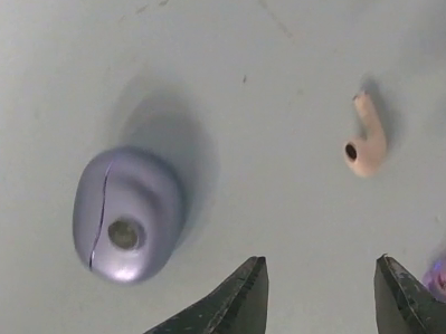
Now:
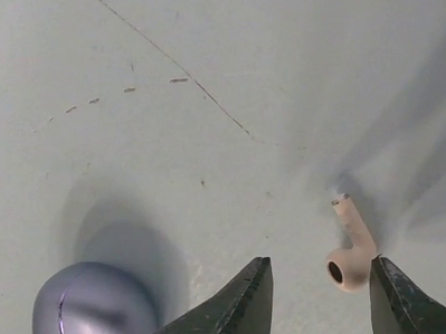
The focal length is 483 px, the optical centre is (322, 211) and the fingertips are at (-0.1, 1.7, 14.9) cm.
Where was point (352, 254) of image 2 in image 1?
[366, 143]
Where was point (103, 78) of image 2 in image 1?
out of view
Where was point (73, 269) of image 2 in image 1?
[119, 151]
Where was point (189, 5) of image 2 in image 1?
out of view
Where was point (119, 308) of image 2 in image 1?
[155, 191]
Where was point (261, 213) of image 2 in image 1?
[291, 108]
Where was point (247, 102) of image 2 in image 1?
[293, 9]
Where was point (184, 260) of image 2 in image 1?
[218, 152]
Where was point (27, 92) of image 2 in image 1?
out of view
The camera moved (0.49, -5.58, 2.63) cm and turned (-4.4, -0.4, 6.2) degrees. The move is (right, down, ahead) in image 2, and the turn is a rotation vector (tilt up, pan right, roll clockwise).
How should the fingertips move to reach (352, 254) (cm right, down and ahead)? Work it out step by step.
Same point in image 1: (366, 143)
Lens distortion: small
With the camera's turn undone = (366, 143) rotated by (4.4, 0.4, -6.2) degrees = (360, 100)
Shift in y = 100 - 254 = -154 px
Pixels from centre = 100 - 211 = -111 px
Depth = (focal length * move down - pixels from centre * move ahead) / shift = (483 * (-5.58) - (-111) * 2.63) / (-154) = (-2695.14 - (-291.93)) / (-154) = -2403.21 / (-154) = 15.6 cm
Right of the camera = (x - centre x) * depth / focal length = (352 - 322) * 15.6 / 483 = 1.0 cm
Down from the camera = (y - centre y) * depth / focal length = (254 - 211) * 15.6 / 483 = 1.4 cm
From the fingertips = (right, down, depth) - fingertips = (1.0, 1.4, 15.6) - (-0.1, 1.7, 14.9) = (1.1, -0.3, 0.7) cm
Would the fingertips close on that exact spot? maybe
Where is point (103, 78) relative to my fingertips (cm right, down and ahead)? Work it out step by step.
Same point in image 1: out of view, so can't triangulate
Depth ≈ 16.2 cm
Right of the camera = (x - centre x) * depth / focal length = (103 - 322) * 16.2 / 483 = -7.3 cm
Down from the camera = (y - centre y) * depth / focal length = (78 - 211) * 16.2 / 483 = -4.5 cm
From the fingertips = (right, down, depth) - fingertips = (-7.3, -4.5, 16.2) - (-0.1, 1.7, 14.9) = (-7.2, -6.2, 1.3) cm
Would the fingertips close on that exact spot? no
